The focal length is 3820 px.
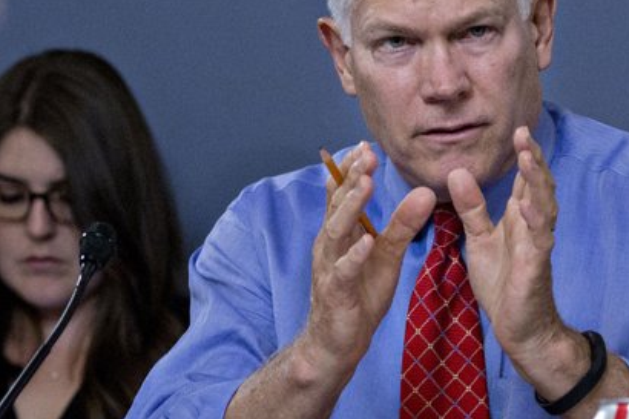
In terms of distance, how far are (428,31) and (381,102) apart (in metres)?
0.11

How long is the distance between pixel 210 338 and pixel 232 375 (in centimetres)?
10

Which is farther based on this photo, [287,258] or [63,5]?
[63,5]

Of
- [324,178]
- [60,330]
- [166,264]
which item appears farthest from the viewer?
[166,264]

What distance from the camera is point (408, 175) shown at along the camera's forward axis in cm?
483

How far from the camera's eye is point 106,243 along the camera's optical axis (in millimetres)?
4447

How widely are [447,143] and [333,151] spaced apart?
159 cm

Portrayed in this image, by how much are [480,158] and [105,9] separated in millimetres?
1727

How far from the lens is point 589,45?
6.22m

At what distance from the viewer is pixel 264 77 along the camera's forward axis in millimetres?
6336

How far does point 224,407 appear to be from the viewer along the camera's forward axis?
14.7 feet

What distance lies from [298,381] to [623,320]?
512 mm

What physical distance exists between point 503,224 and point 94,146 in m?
1.91

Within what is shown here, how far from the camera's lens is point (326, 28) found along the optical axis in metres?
5.18

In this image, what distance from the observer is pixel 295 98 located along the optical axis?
6.33 meters

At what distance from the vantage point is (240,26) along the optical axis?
6.35m

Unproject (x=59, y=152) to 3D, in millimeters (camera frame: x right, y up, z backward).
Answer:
(-411, 91, -6144)

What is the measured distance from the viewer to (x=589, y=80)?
6223mm

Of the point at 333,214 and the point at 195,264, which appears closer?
the point at 333,214

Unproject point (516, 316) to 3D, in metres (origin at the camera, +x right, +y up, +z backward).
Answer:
(0.22, -0.12, -4.15)

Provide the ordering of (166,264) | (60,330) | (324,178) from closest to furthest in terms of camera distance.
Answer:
(60,330)
(324,178)
(166,264)

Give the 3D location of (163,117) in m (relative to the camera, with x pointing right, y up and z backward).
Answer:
(-0.25, 0.15, -6.33)

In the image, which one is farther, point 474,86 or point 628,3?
point 628,3
